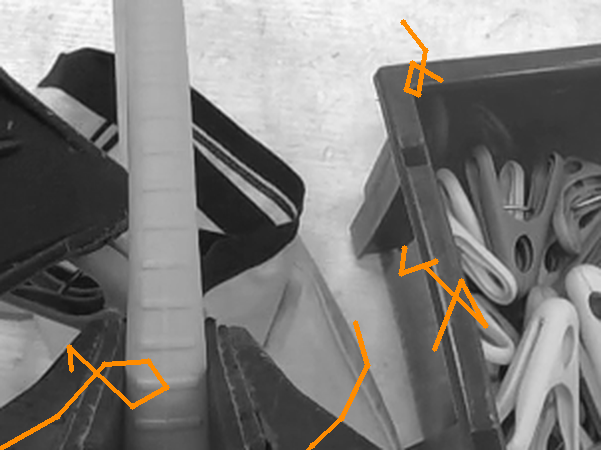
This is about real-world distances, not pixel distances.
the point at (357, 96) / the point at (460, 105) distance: 0.08 metres
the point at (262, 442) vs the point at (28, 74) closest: the point at (262, 442)
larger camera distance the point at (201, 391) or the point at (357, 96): the point at (357, 96)
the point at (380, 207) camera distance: 0.29 metres
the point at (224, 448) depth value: 0.09 metres
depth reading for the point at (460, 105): 0.28 metres
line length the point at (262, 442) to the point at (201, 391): 0.03 metres
